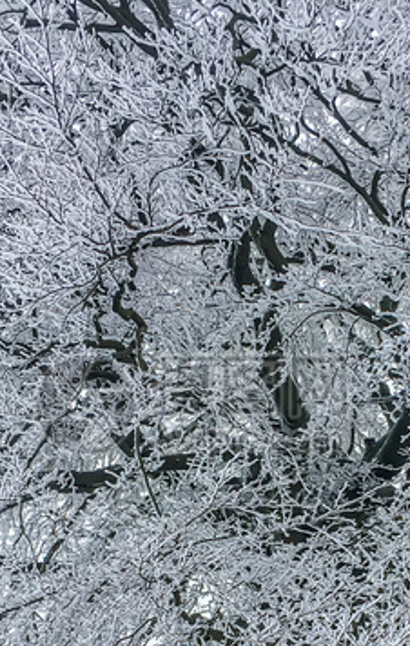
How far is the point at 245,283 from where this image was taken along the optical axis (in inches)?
220

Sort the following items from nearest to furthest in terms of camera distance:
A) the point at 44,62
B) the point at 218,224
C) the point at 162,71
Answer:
the point at 44,62 → the point at 162,71 → the point at 218,224

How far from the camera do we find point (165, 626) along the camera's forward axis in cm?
505

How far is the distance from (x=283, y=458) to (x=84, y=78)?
97.6 inches

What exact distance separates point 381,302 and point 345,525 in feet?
4.68

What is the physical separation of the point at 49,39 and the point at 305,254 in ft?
7.43

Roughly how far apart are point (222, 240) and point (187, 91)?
148 cm

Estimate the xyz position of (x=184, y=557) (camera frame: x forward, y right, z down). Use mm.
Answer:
(4820, -111, 1256)

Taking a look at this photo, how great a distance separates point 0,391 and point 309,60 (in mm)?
2436

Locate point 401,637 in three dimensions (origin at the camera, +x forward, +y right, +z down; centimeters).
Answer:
(410, 90, 144)

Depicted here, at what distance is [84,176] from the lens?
367 centimetres

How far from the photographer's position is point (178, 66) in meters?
4.19

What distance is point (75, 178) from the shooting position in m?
3.68

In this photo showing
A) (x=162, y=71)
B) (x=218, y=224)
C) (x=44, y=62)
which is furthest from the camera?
(x=218, y=224)

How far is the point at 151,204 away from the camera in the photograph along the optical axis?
416 centimetres

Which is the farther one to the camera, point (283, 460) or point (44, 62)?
point (283, 460)

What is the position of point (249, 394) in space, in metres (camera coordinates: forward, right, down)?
(6.05, 0.29, 0.48)

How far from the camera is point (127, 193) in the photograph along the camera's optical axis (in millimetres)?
4192

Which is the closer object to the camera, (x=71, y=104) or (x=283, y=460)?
(x=71, y=104)

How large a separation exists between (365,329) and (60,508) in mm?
2704

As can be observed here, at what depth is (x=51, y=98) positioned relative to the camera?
354 cm

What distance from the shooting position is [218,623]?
19.2ft
